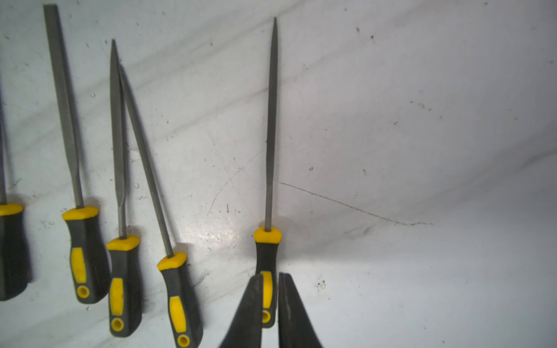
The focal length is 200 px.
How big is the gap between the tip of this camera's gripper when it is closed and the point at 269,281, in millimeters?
26

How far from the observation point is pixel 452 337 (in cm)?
13.1

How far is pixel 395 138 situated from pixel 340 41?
0.203 feet

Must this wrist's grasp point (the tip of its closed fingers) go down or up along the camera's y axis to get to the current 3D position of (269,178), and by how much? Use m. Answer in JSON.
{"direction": "up", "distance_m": 0.048}

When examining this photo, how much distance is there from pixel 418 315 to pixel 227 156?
16.0cm

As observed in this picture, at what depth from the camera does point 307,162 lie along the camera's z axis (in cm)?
12.1

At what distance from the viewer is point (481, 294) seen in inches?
4.97

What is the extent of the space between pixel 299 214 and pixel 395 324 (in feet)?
0.320

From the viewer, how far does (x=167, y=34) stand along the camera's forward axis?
11.5 cm

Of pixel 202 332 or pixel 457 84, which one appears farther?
pixel 202 332

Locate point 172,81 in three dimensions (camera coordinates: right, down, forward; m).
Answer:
(-0.060, -0.053, 0.119)

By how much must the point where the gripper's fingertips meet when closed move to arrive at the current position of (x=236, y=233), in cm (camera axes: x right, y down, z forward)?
(-2.4, -1.4, 3.4)

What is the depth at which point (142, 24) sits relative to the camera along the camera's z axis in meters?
0.115

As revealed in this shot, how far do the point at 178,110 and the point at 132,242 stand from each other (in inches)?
3.31

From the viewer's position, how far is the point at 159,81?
11.9 cm

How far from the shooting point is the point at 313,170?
0.398 feet

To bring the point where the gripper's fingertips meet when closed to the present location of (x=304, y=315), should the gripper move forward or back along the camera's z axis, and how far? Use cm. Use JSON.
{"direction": "back", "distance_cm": 2.8}

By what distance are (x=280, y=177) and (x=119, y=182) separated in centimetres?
10.4

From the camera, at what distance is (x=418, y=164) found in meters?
0.118

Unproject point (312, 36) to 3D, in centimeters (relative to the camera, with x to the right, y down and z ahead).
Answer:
(2.4, -7.4, 11.2)

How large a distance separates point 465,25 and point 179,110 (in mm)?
169

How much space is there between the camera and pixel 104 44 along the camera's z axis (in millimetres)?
118

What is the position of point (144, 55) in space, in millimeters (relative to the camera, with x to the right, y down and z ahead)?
(-77, -67, 117)
